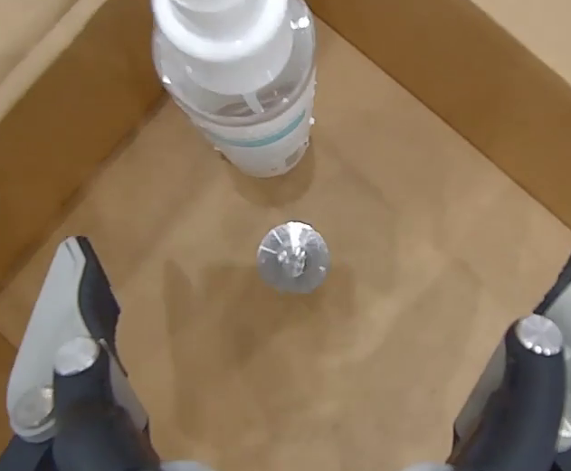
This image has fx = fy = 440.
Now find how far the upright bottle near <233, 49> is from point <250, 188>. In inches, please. 4.5
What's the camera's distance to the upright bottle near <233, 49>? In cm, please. 8.5
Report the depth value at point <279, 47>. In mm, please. 92
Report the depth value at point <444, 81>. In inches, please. 6.7
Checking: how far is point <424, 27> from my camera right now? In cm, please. 15.2
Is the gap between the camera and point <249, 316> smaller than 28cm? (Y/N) Y
